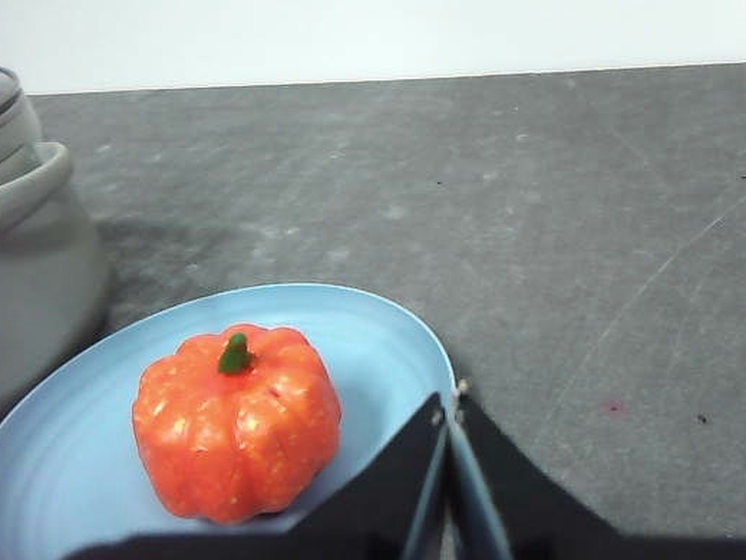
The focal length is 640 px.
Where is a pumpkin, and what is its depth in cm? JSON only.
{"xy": [237, 422], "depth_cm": 23.1}
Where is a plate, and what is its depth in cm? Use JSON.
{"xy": [65, 474], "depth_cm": 28.5}
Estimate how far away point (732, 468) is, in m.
0.258
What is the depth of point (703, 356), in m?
0.312
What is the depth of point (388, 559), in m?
0.066
